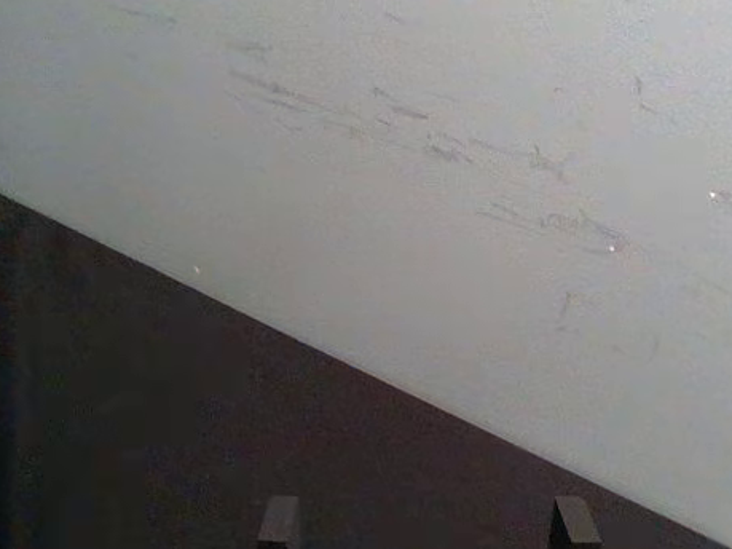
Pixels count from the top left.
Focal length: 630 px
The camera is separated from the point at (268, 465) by 35 cm.
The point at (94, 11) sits 45 cm from the camera.
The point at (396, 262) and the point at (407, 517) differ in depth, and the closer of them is the point at (407, 517).
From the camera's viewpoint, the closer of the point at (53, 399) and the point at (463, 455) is the point at (53, 399).
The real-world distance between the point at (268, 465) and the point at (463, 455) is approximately 13 cm.
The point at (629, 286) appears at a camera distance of 38 cm.
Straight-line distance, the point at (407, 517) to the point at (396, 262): 17 cm.
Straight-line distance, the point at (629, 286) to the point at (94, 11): 40 cm.
